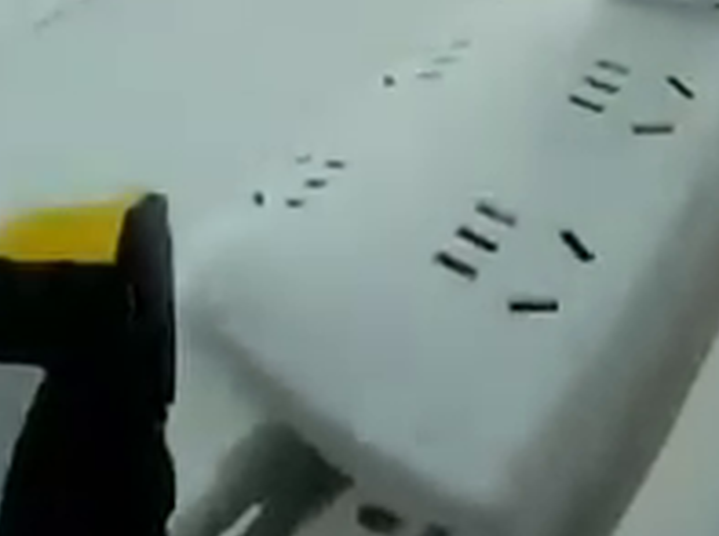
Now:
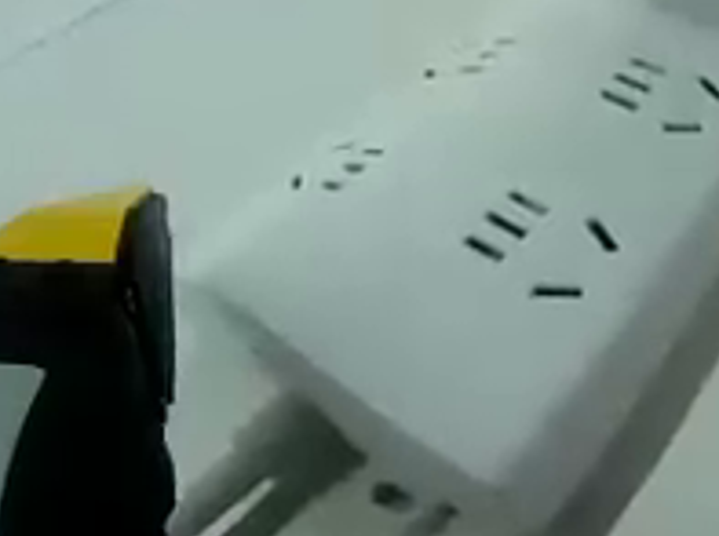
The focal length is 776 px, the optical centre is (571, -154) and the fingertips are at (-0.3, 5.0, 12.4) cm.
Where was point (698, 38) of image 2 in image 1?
[662, 34]
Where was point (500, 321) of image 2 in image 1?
[479, 338]
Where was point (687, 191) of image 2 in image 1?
[661, 196]
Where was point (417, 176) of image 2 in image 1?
[382, 190]
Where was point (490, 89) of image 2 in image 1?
[451, 95]
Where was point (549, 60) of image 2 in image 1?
[510, 63]
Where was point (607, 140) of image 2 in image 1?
[576, 145]
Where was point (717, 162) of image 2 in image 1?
[690, 165]
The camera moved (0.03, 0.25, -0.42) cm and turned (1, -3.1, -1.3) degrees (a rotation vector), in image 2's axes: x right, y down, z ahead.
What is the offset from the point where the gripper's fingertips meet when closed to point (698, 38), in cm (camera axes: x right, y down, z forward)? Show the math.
In image 1: (662, 34)
Lens distortion: too large to triangulate
Estimated depth ≈ 17.1 cm
Right of the camera ≈ 2.9 cm
Down from the camera ≈ 4.4 cm
From the fingertips = (right, down, depth) − fingertips = (2.9, 4.4, 17.1) − (-0.3, 5.0, 12.4) = (3.2, -0.6, 4.7) cm
Is that point where the fingertips would close? no
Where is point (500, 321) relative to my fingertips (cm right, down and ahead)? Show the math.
In image 1: (479, 338)
Lens distortion: too large to triangulate
Estimated depth ≈ 10.2 cm
Right of the camera ≈ -1.1 cm
Down from the camera ≈ 7.3 cm
From the fingertips = (right, down, depth) − fingertips = (-1.1, 7.3, 10.2) − (-0.3, 5.0, 12.4) = (-0.8, 2.3, -2.2) cm
Is that point where the fingertips would close? no
